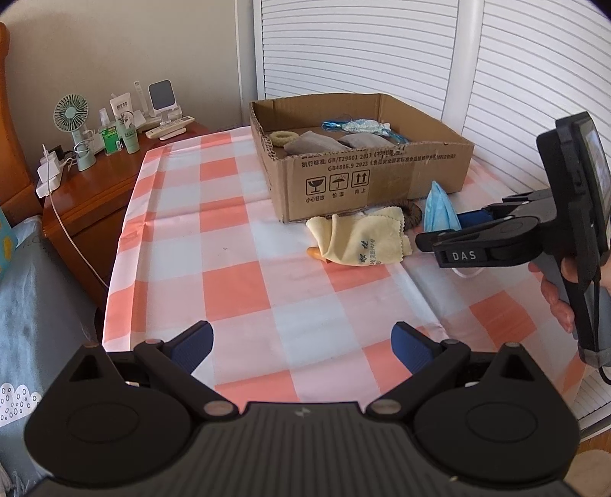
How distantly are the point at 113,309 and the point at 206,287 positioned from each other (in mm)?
99

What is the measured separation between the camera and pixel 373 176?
286 mm

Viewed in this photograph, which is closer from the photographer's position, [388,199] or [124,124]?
[388,199]

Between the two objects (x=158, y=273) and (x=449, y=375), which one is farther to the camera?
(x=158, y=273)

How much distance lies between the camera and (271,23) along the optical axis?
72.8cm

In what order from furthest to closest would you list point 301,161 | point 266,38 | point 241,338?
point 266,38, point 301,161, point 241,338

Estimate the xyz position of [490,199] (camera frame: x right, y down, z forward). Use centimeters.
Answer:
(27.1, -8.3, 33.8)

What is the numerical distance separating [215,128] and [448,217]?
101.0cm

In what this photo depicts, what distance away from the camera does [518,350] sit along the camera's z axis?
0.073m

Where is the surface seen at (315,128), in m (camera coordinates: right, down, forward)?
(0.024, -0.228, 0.471)

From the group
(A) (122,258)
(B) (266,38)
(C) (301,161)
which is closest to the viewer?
(C) (301,161)

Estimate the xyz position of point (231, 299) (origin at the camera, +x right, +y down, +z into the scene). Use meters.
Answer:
(-0.061, 0.036, 0.240)

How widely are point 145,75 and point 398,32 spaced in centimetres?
77.1

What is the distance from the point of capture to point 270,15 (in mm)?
706

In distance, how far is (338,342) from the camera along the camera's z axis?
21.0cm

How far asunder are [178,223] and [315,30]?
0.721 metres

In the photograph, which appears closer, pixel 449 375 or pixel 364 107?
pixel 449 375

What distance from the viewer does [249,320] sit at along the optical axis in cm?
22.6

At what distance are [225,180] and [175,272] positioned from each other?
0.165 m

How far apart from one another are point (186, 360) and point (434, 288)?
0.712ft

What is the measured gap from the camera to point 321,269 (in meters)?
0.262

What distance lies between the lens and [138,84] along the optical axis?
0.626m

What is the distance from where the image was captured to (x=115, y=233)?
21.44 inches
